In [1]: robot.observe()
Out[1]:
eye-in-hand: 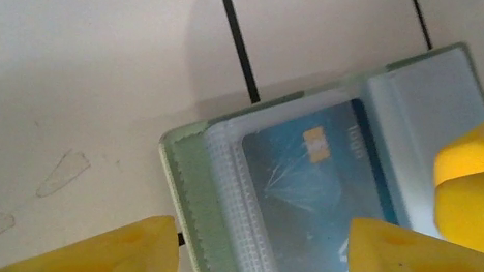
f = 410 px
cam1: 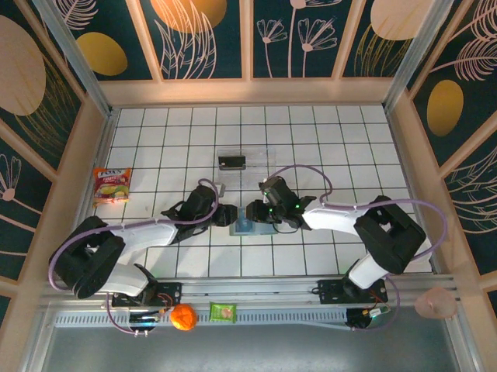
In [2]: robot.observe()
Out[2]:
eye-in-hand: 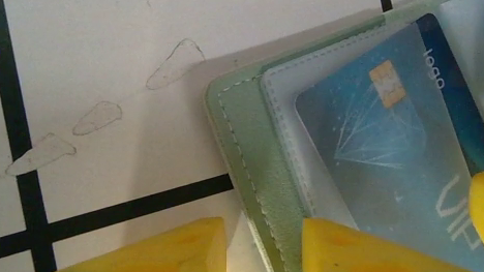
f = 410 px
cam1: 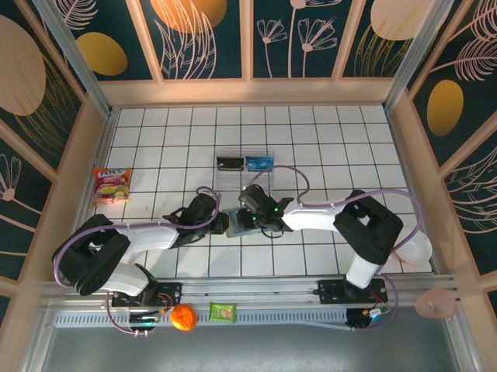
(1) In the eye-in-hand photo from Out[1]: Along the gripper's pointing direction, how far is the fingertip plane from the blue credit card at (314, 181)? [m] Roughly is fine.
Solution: 0.04 metres
